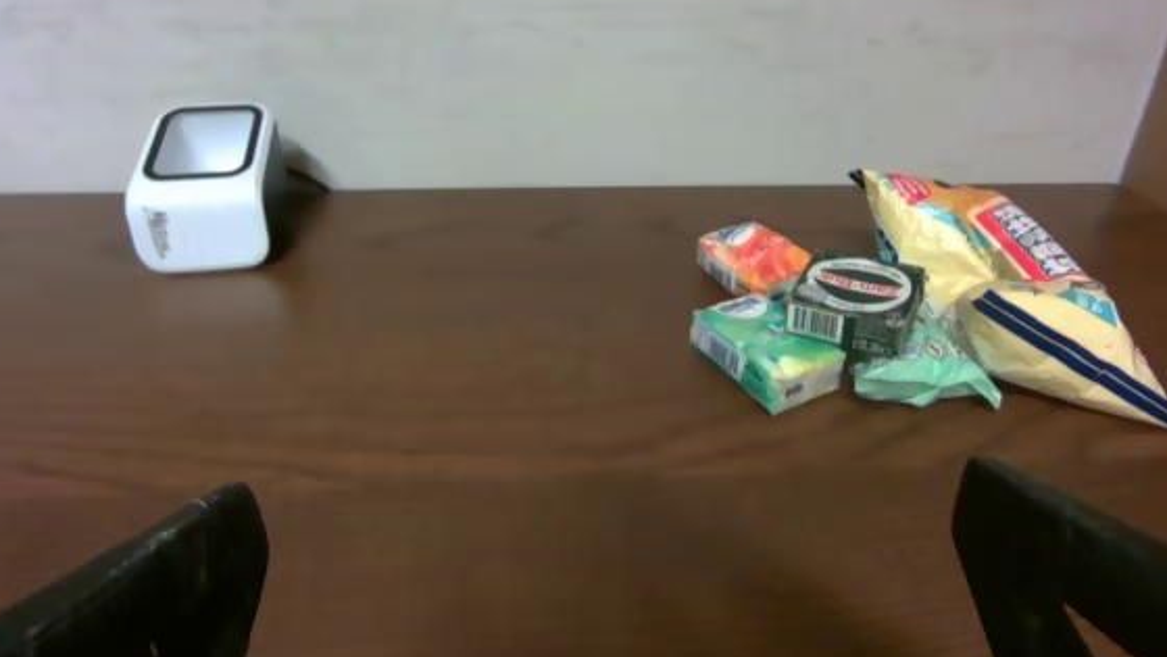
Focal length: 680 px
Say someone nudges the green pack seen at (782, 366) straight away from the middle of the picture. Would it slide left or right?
Right.
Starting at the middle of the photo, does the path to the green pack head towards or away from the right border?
Towards.
